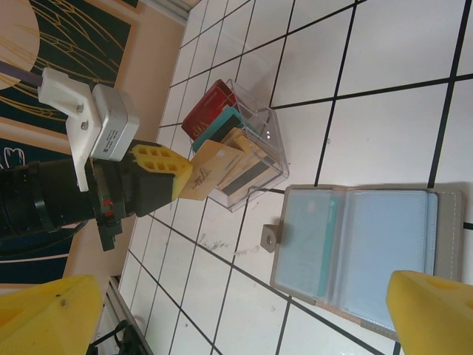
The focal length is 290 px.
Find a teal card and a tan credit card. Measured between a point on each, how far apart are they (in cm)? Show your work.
Teal card: pixel (329, 235), depth ≈ 24.7 cm
Tan credit card: pixel (209, 170), depth ≈ 32.0 cm
Gap across the image ≈ 12.3 cm
Depth gap = 32.0 − 24.7 = 7.3 cm
Straight-line distance = √(gap across the image² + depth gap²) = √(12.3² + 7.3²) = 14.3 cm
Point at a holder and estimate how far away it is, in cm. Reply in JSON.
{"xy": [369, 251], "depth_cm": 21.7}
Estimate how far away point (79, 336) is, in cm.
8.2
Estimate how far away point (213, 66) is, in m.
0.53
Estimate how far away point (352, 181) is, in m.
0.25
